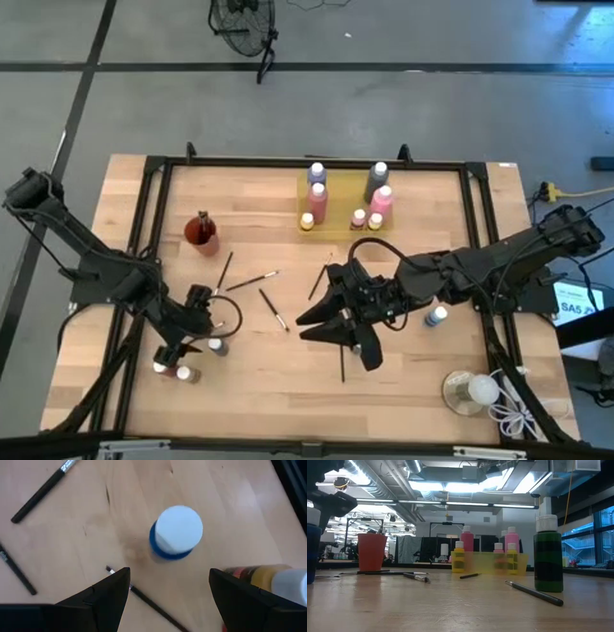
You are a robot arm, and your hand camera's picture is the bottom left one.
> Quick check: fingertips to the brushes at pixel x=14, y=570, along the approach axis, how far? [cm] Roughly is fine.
5 centimeters along the approach axis.
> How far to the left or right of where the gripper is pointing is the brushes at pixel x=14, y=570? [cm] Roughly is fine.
Maybe 16 centimeters to the left.
